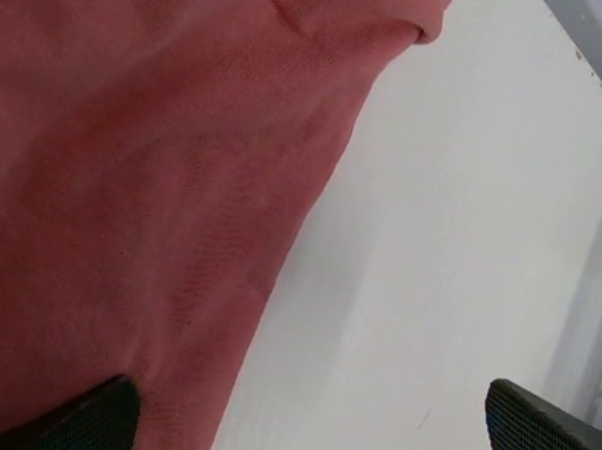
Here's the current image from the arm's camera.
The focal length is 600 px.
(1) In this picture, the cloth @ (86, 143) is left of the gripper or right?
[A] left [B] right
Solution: [A]
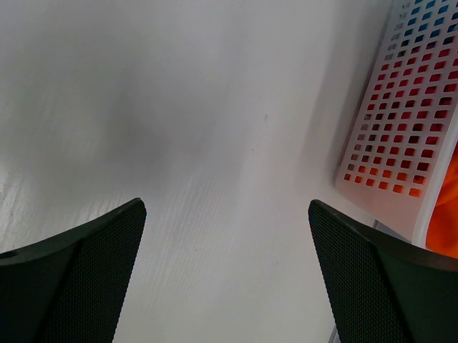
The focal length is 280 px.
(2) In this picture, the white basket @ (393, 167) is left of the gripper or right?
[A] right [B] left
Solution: [A]
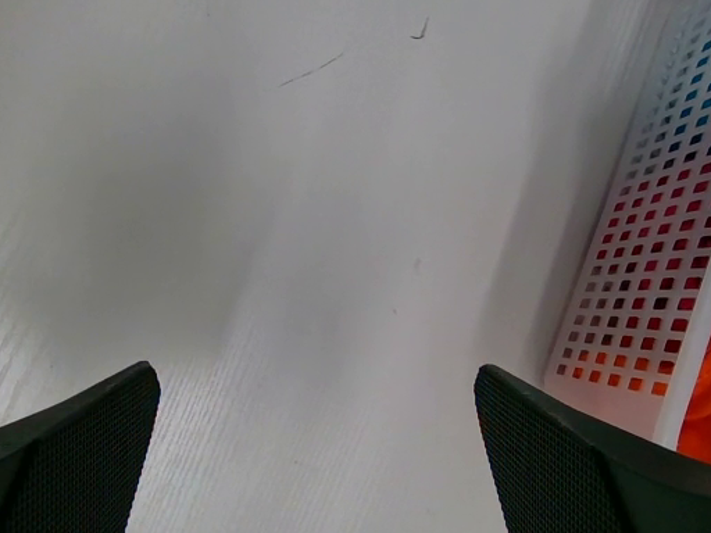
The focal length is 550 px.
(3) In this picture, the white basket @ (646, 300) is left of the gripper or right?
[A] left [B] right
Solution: [B]
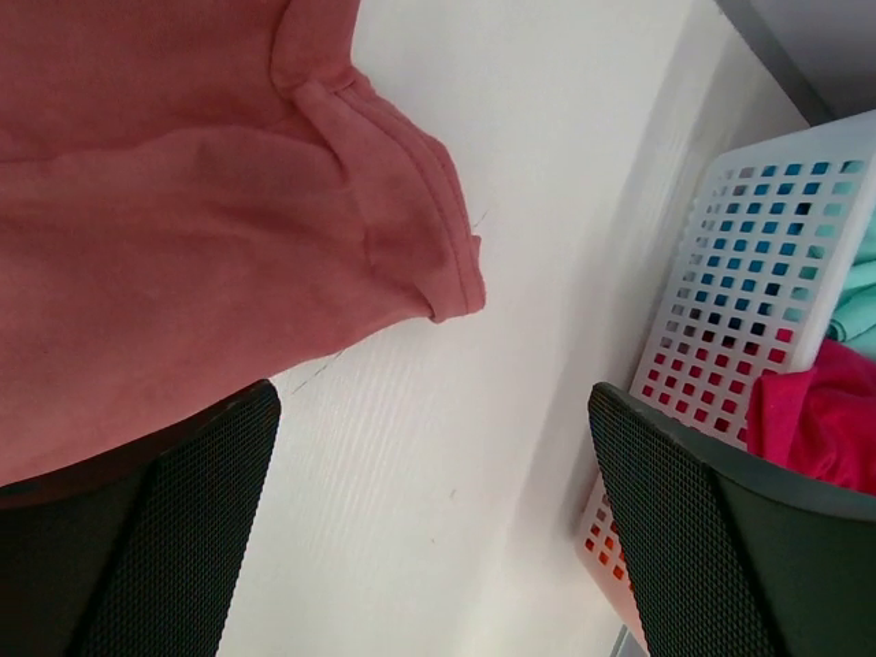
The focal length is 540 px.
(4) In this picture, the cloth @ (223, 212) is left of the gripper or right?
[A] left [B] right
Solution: [A]
